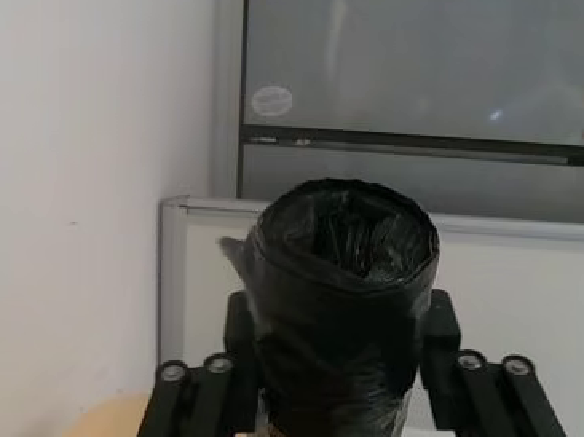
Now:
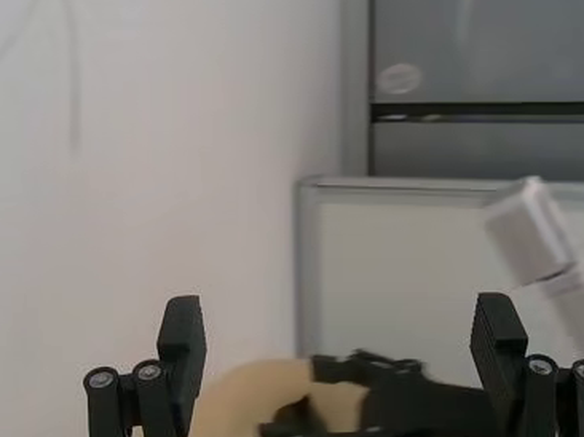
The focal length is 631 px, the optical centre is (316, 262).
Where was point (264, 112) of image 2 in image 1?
[128, 125]
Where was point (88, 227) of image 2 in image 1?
out of view
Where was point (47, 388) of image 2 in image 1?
out of view
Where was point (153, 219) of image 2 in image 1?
out of view
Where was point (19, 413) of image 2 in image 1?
out of view
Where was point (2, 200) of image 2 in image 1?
out of view
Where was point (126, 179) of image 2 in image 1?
out of view
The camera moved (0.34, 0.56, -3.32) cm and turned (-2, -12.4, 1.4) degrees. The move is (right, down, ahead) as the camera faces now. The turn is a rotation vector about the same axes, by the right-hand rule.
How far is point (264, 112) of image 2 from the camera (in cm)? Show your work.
Match in image 1: (128, 125)
Lens distortion: small
Without the rotation = (128, 125) rotated by (2, 12.4, -1.4) degrees = (265, 110)
Shift in y = 110 − 112 = -2 px, too small to triangulate
Estimated depth ≈ 80.4 cm
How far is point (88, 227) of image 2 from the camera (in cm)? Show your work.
Match in image 1: out of view, so can't triangulate
Estimated depth ≈ 47.5 cm
